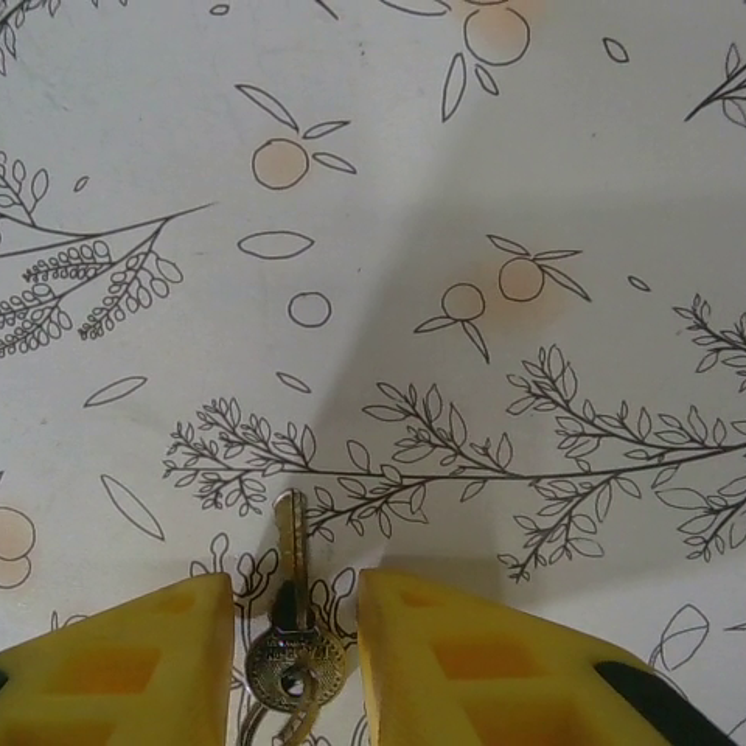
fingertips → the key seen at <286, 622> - 0.3 cm
